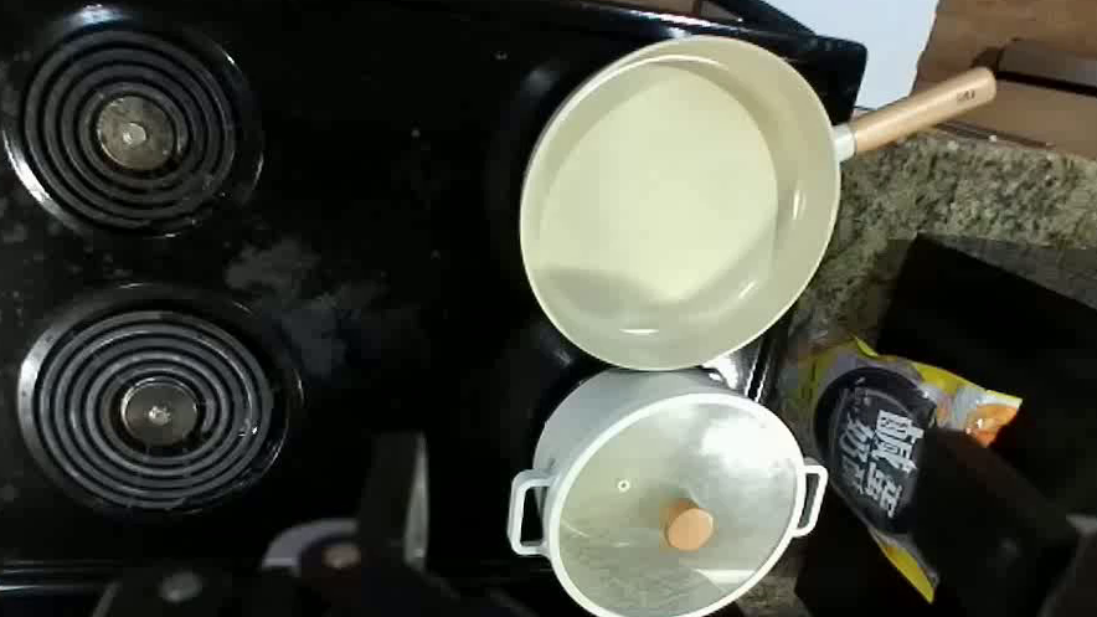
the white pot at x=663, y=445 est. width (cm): 25.4
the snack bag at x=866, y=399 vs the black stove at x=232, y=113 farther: snack bag
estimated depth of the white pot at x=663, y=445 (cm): 81.1
